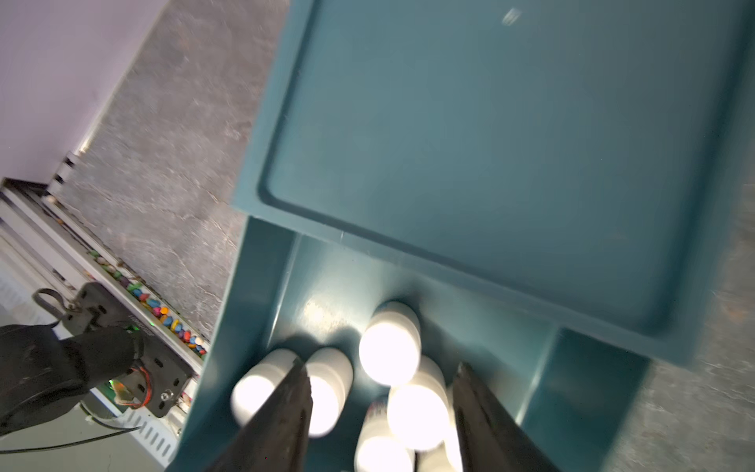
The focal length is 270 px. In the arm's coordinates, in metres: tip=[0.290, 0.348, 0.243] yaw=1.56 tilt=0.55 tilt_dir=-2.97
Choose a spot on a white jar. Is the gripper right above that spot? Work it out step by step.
White jar: at (389, 343)
Where the gripper would land: (388, 338)
Offset right in the image: about 0.001 m
Offset up in the image: about -0.002 m
Image right, in the arm's axes = (cos(yaw), sin(yaw)) = (cos(1.56), sin(1.56)) = (0.011, 1.000)
Image up, in the arm's axes = (-sin(yaw), cos(yaw)) = (-1.000, 0.011)
Move = offset right * image right + offset up * image up = 0.001 * (0.011, 1.000) + (-0.002) * (-1.000, 0.011) = (0.002, 0.001) m
New position = tip + move = (0.290, 0.348) + (0.002, 0.001) = (0.292, 0.349) m
Length of the move = sqrt(0.002^2 + 0.001^2) = 0.002 m
Lined up (within 0.02 m)? 0.002 < 0.02, so yes
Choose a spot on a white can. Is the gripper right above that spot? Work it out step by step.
White can: at (328, 366)
Where the gripper would land: (388, 338)
Offset right in the image: about -0.037 m
Offset up in the image: about -0.021 m
Image right, in the arm's axes = (cos(yaw), sin(yaw)) = (cos(1.56), sin(1.56)) = (0.011, 1.000)
Image up, in the arm's axes = (-sin(yaw), cos(yaw)) = (-1.000, 0.011)
Move = offset right * image right + offset up * image up = -0.037 * (0.011, 1.000) + (-0.021) * (-1.000, 0.011) = (0.021, -0.037) m
New position = tip + move = (0.290, 0.348) + (0.021, -0.037) = (0.311, 0.311) m
Length of the move = sqrt(0.021^2 + (-0.037)^2) = 0.043 m
Lined up (within 0.02 m)? 0.043 >= 0.02, so no
